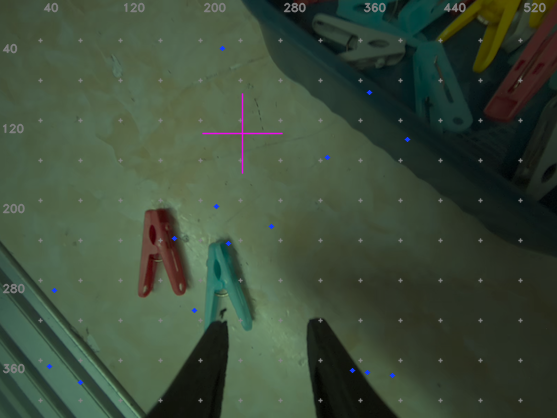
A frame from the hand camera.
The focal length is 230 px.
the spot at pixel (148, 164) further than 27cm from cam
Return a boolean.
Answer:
False
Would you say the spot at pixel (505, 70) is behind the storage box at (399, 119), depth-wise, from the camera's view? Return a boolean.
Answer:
True
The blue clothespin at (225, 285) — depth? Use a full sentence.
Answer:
The distance between the lens and the blue clothespin at (225, 285) is 14.7cm.
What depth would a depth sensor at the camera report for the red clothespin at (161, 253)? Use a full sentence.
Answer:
The picture puts the red clothespin at (161, 253) at a depth of 14.9cm.
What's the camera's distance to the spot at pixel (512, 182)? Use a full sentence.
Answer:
Seen from the camera, the spot at pixel (512, 182) lies at a depth of 14.3cm.
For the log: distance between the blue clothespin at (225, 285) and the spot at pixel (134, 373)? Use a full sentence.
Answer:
The blue clothespin at (225, 285) and the spot at pixel (134, 373) are 9.8cm apart.
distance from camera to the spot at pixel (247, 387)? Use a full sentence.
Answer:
Along the camera's viewing axis, the spot at pixel (247, 387) is 15.9cm out.
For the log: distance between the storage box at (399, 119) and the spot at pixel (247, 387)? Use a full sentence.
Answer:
Between the storage box at (399, 119) and the spot at pixel (247, 387), the distance is 17.2cm.
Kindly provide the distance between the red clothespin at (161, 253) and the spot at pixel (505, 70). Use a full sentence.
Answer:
The estimated distance from the spot at pixel (505, 70) to the red clothespin at (161, 253) is 23.3cm.
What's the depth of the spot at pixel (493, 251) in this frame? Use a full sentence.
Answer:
The spot at pixel (493, 251) has a depth from the camera of 15.0cm.
